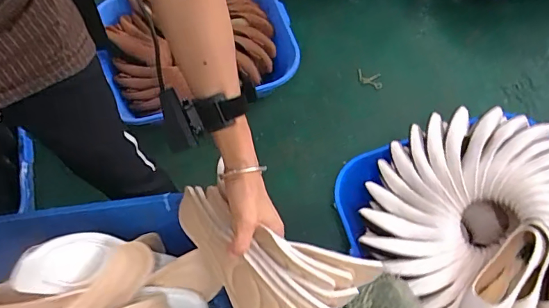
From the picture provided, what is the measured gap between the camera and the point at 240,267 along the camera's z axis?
0.46 m

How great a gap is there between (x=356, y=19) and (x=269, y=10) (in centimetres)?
42.8

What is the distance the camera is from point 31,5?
20.87 inches

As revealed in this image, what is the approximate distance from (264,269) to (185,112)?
18.8 cm

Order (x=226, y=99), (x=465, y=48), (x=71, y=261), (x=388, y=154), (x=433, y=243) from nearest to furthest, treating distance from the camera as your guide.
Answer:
(x=226, y=99) → (x=71, y=261) → (x=433, y=243) → (x=388, y=154) → (x=465, y=48)

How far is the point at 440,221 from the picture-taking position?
2.949 ft

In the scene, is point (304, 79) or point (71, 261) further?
point (304, 79)

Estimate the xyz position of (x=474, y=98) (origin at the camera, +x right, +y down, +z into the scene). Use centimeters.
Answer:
(60.7, -17.0, 125.0)

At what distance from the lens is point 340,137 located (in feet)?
4.33

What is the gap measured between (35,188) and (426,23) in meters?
1.43

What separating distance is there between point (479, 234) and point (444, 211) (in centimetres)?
16.0

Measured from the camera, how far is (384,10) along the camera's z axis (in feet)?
5.39

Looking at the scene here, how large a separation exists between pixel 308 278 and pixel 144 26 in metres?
1.18

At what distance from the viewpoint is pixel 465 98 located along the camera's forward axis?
1253 mm

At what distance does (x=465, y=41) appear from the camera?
4.960ft

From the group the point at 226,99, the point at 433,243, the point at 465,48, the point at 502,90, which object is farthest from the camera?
the point at 465,48

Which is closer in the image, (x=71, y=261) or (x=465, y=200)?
(x=71, y=261)

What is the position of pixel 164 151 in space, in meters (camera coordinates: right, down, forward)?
(-0.327, -0.006, 1.294)

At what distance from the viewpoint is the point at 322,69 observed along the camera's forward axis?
1506 millimetres

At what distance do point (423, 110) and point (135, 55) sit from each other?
902 mm

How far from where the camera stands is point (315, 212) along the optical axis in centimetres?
121.0

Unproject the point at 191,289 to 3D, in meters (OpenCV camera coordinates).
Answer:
(-0.107, 0.177, 0.556)

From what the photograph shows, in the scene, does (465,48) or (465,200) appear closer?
(465,200)
